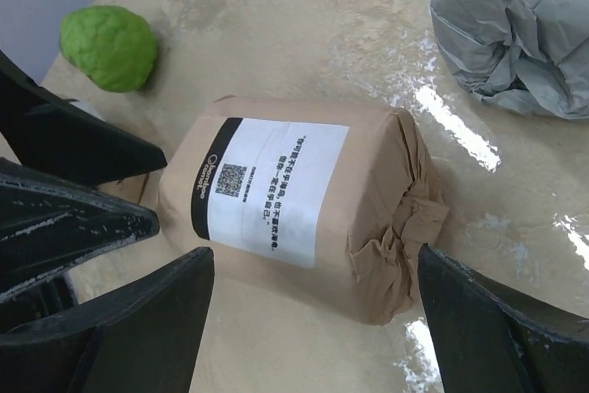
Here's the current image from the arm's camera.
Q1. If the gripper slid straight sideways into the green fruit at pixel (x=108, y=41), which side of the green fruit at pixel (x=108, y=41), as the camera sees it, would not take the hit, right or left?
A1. Left.

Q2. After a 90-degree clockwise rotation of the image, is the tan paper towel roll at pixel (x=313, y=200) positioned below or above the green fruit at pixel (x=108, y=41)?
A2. Below.

